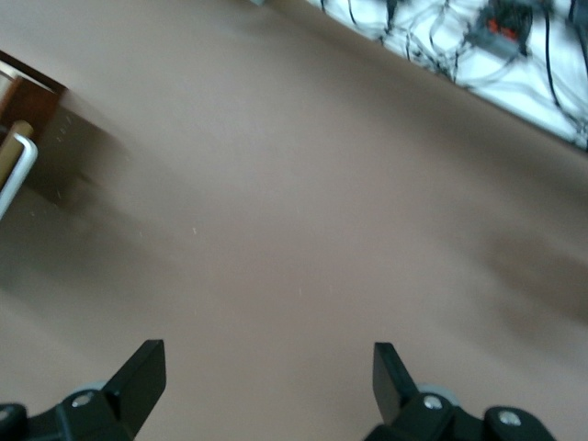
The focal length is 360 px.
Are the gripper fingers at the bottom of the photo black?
Yes, they are black.
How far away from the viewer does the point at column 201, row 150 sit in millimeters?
about 655 mm
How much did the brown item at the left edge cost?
Can't tell from the photo.
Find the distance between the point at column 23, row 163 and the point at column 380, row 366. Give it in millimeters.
about 593 mm
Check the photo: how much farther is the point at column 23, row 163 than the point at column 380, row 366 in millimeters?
about 382 mm
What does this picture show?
A plain beige-brown surface with two black gripper fingers at the bottom, a brown item with a silvery bar at the left, and a bright area with tangled dark cables at the top right.
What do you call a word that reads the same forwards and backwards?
It is called a palindrome.
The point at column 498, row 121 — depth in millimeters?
about 609 mm
